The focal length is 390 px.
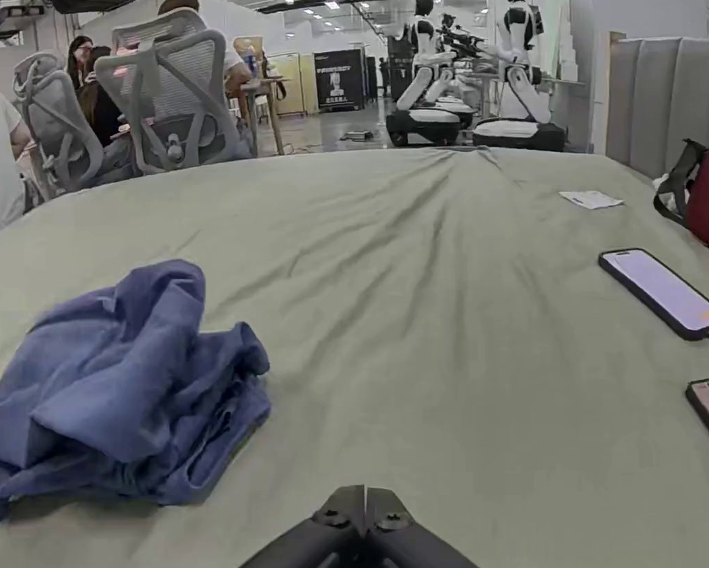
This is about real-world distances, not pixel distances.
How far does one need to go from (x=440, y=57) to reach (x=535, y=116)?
1119 mm

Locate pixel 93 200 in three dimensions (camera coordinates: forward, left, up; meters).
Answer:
(1.007, 0.783, 0.266)

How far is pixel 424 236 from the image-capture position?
487 millimetres

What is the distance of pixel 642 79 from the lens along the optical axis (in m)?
0.690

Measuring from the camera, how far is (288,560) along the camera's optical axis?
67 mm

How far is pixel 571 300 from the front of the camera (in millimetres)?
341

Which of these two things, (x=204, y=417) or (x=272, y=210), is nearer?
(x=204, y=417)

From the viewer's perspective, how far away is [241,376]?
0.256 metres

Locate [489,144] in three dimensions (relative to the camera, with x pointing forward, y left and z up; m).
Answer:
(2.749, -1.000, 1.065)

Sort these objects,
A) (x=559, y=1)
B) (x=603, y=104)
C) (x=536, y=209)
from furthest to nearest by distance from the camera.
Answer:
(x=559, y=1)
(x=603, y=104)
(x=536, y=209)

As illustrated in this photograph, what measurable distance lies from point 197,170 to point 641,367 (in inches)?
45.45

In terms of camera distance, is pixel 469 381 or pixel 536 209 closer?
pixel 469 381

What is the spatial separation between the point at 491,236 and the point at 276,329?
0.971 ft

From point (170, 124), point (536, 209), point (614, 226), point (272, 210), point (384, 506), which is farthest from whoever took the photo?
point (170, 124)

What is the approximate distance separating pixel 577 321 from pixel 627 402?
10.0 cm

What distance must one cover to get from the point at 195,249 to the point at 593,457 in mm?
517

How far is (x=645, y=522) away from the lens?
14.7 cm

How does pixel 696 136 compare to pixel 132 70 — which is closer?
pixel 696 136

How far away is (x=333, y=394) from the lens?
264 mm

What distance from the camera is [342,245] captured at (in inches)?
19.00

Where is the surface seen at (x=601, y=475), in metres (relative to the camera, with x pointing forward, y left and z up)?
(0.180, -0.144, -0.109)

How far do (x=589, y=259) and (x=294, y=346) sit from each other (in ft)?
1.152

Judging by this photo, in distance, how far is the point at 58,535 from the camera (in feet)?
0.528
